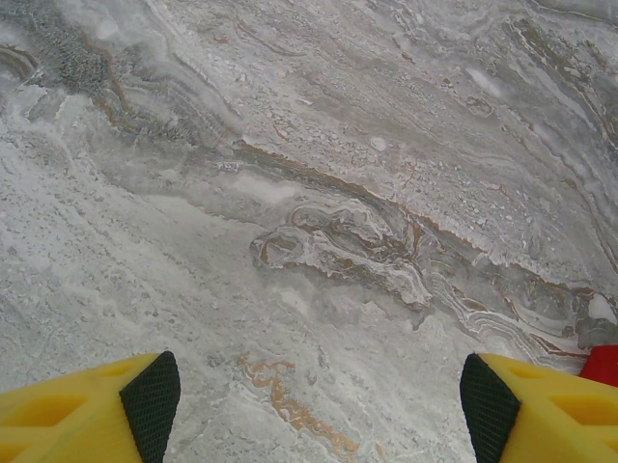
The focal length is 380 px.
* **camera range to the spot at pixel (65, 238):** 18 cm
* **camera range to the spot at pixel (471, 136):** 27 cm
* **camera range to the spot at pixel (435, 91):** 27 cm
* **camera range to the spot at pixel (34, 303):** 17 cm
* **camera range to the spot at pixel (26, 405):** 7 cm
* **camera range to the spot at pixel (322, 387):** 19 cm
